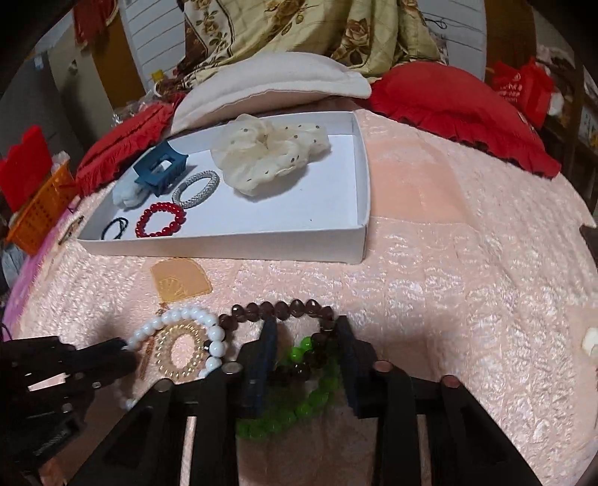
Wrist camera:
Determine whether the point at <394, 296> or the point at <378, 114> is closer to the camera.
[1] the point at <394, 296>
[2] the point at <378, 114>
1
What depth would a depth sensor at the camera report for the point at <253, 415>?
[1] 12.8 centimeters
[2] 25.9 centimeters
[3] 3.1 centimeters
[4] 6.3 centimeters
4
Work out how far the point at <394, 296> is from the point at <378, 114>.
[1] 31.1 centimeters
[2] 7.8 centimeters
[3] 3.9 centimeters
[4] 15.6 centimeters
1
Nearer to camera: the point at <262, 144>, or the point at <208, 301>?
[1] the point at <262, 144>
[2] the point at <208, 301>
2
